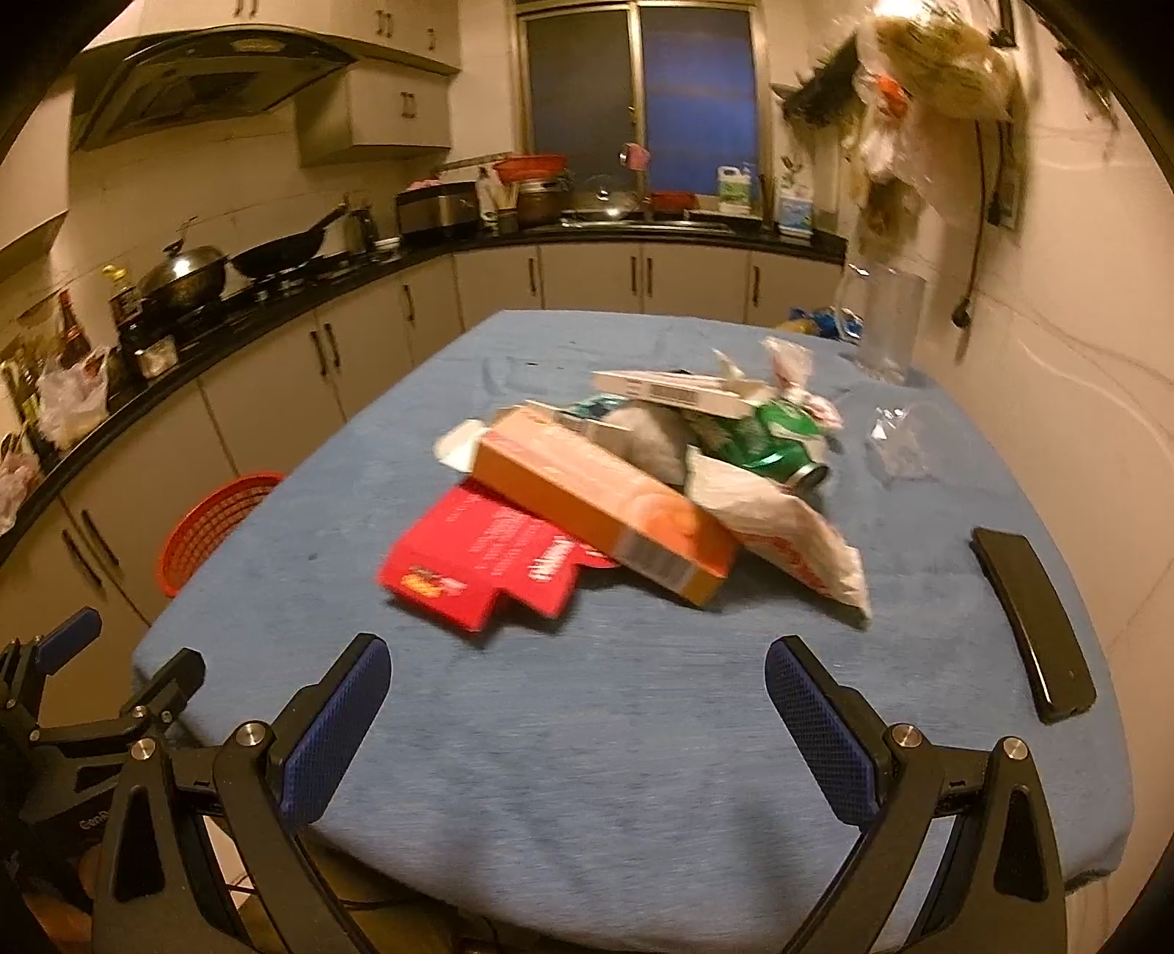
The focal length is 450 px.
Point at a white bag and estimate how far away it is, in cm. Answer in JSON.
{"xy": [793, 535], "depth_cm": 21.6}
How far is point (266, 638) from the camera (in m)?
0.21
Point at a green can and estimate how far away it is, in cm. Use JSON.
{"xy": [777, 439], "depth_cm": 27.3}
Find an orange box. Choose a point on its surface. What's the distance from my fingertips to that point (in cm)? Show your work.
Where the fingertips would meet: at (582, 630), depth ≈ 12.9 cm
Orange box: at (602, 503), depth ≈ 23.6 cm
Ahead = object depth - fingertip depth = 23.6 - 12.9 = 10.7 cm
Right of the fingertips ≈ 1.2 cm
Down from the fingertips ≈ -3.8 cm
Total distance = sqrt(ahead^2 + right^2 + down^2) = sqrt(10.7^2 + 1.2^2 + (-3.8)^2) = 11.4 cm
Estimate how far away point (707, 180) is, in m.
1.58
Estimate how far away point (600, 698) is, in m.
0.19
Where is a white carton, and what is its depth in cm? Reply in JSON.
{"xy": [676, 388], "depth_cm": 27.8}
